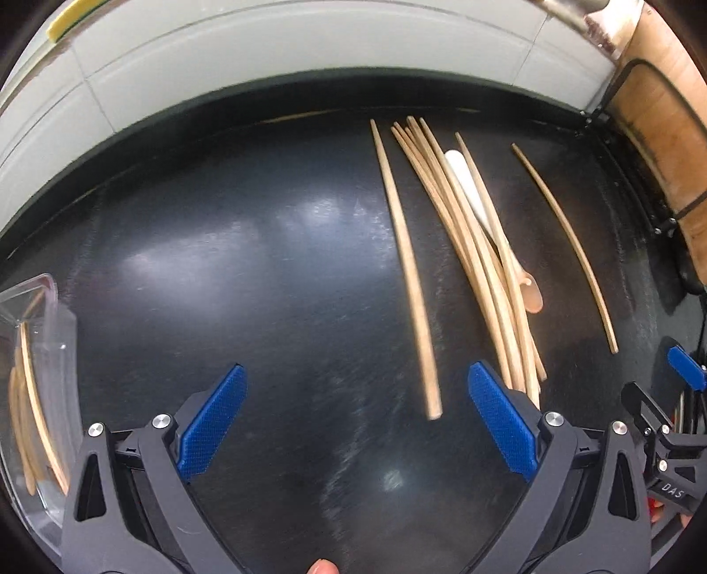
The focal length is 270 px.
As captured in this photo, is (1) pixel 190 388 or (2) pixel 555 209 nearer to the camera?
(1) pixel 190 388

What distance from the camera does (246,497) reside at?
11.7 cm

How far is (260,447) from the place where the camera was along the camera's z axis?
0.423ft

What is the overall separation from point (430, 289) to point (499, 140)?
0.205 m

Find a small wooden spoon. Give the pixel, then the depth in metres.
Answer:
(533,296), 0.172 metres

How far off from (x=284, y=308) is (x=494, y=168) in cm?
22.1

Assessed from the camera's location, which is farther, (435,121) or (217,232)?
(435,121)

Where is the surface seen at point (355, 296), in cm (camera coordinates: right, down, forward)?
(0.2, 0.4, 16.2)

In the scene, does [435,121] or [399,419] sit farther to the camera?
[435,121]

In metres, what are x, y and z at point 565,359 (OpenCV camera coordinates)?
(0.166, 0.054, 0.159)

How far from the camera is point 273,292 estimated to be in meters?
0.159

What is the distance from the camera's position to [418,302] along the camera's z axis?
16.4 cm

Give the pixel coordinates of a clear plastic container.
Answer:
[31, 384]

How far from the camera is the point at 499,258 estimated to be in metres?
0.171

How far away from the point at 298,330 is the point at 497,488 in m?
0.170

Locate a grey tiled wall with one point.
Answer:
[265,58]

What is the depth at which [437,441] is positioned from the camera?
13.7cm

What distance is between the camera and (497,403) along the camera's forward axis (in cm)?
8.3

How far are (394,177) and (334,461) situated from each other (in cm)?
19.8

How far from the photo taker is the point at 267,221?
0.174 m
